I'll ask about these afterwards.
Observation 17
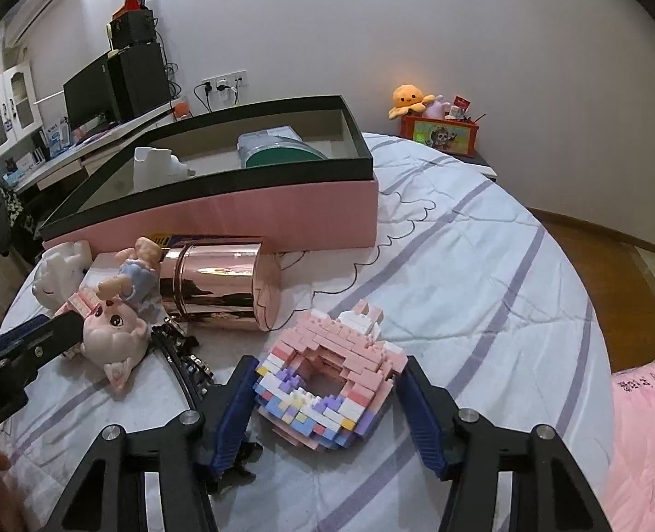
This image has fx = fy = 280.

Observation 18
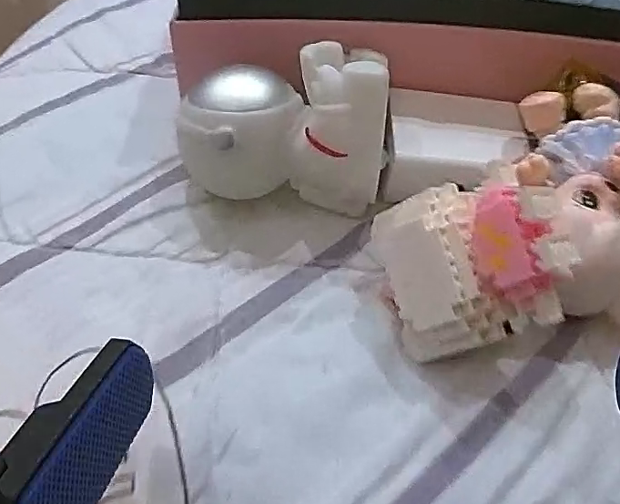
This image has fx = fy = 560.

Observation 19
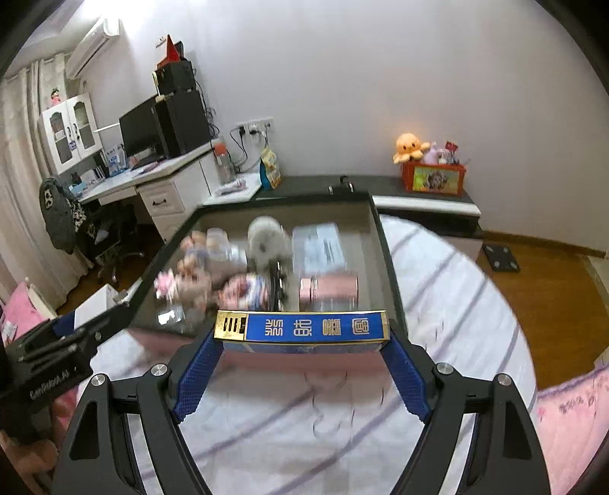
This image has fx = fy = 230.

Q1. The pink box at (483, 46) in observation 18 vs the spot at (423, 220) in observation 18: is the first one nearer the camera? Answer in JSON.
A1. {"value": false}

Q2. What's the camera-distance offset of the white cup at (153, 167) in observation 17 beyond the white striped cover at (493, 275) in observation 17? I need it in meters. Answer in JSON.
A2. {"value_m": 0.073}

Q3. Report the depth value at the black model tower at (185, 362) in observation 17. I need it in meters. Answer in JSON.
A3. {"value_m": 0.117}

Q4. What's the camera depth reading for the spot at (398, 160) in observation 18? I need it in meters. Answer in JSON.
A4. {"value_m": 0.172}

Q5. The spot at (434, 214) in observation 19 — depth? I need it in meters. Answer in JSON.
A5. {"value_m": 0.970}

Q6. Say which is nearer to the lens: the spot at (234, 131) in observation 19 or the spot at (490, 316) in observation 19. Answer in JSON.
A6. {"value": "spot at (490, 316) in observation 19"}

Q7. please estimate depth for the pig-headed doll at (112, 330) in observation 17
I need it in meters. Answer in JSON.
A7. {"value_m": 0.108}

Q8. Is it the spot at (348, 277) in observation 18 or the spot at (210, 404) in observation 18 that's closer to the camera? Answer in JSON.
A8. {"value": "spot at (210, 404) in observation 18"}

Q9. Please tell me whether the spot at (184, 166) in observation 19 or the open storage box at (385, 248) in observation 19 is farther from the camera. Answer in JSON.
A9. {"value": "spot at (184, 166) in observation 19"}

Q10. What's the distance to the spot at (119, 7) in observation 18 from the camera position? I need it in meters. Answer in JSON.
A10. {"value_m": 0.266}

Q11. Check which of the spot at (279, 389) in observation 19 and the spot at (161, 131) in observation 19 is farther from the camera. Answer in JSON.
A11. {"value": "spot at (161, 131) in observation 19"}

